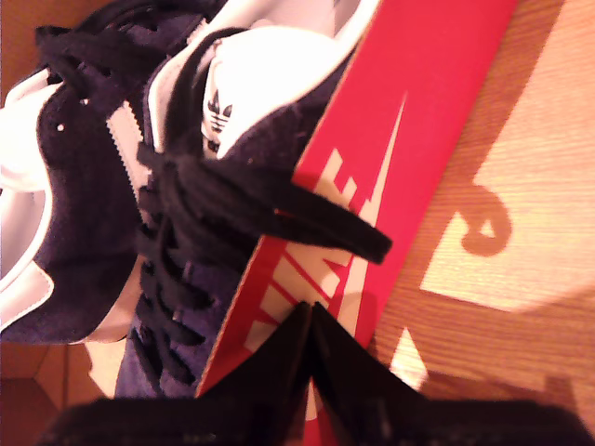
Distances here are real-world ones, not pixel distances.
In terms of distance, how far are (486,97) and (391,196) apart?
73 mm

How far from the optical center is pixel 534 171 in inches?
6.44

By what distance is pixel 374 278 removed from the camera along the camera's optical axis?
0.528 feet

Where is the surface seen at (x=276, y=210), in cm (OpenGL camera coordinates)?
(-0.7, 0.3, -10.4)

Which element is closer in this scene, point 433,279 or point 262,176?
point 262,176

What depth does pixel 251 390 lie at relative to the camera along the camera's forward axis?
0.265 ft

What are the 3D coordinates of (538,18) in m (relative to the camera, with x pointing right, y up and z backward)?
(0.098, 0.086, -0.177)

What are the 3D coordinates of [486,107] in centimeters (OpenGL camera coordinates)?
(7.8, 4.9, -18.1)

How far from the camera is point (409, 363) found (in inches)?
6.74

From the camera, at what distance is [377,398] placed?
7.8 cm

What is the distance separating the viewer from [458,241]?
0.173 m

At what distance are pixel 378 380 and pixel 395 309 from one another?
100 millimetres

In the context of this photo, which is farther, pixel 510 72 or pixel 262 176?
pixel 510 72

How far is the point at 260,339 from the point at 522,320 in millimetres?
97

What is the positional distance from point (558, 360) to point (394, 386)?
9.3 centimetres

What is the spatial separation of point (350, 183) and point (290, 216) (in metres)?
0.028

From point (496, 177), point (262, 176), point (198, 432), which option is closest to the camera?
point (198, 432)

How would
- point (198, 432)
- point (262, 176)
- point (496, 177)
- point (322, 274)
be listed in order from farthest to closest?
point (496, 177)
point (322, 274)
point (262, 176)
point (198, 432)

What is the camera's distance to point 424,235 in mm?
181

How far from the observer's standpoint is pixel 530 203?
16.2cm

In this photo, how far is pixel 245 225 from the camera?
10.4 centimetres

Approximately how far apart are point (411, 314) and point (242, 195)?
10.4 centimetres
